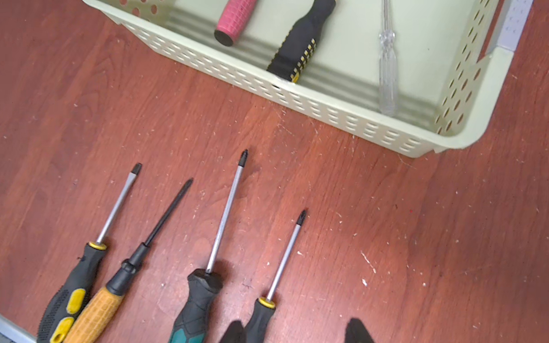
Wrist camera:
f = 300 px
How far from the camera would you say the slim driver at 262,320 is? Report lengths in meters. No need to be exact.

0.24 meters.

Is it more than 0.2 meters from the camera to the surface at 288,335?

Yep.

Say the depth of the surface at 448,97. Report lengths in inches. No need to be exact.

9 inches.

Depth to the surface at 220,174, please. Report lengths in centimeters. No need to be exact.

28 centimeters.

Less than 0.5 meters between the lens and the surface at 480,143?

Yep.

